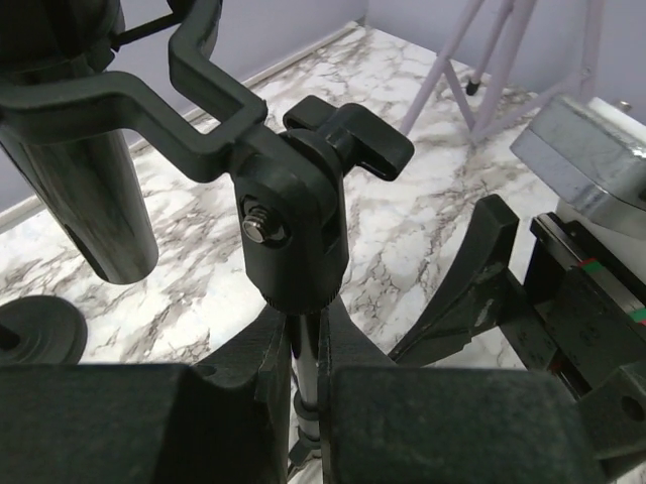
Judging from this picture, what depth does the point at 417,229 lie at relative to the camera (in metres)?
0.456

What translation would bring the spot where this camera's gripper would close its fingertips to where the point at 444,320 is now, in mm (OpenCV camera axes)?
(69, 20, 59)

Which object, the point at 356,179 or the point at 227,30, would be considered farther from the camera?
the point at 227,30

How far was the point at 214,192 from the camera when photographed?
1.629ft

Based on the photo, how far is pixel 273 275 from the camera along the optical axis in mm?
86

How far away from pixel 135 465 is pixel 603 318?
16.5cm

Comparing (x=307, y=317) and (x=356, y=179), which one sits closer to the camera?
(x=307, y=317)

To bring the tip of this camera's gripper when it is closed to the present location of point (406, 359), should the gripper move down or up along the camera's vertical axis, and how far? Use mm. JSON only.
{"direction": "down", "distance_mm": 45}

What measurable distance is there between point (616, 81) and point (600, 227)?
0.539m

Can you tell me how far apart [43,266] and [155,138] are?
460 millimetres

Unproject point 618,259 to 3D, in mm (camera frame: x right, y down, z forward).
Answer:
(111, 5, 149)

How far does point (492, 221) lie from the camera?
176 millimetres

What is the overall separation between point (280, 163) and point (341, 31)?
778 millimetres

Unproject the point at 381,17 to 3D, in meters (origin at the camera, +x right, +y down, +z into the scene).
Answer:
(0.106, -0.446, 0.763)

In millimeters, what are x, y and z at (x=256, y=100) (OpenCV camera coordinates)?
(-14, -29, 77)

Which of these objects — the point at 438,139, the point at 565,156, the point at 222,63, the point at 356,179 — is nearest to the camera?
the point at 565,156

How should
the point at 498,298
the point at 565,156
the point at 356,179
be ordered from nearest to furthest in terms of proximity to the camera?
the point at 565,156, the point at 498,298, the point at 356,179

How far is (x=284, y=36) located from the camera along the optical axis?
0.669m

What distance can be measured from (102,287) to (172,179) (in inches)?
6.54

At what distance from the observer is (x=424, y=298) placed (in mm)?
403

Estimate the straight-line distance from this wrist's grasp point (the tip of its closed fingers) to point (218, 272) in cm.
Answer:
29.8

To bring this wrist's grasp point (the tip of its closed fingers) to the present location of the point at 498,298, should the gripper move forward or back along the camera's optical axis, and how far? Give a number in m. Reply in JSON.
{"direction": "forward", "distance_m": 0.066}

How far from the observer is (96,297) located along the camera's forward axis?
1.344 feet

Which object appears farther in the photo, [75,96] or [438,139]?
[438,139]

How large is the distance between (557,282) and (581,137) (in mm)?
92

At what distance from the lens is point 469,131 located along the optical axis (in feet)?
1.772

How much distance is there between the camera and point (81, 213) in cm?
12.2
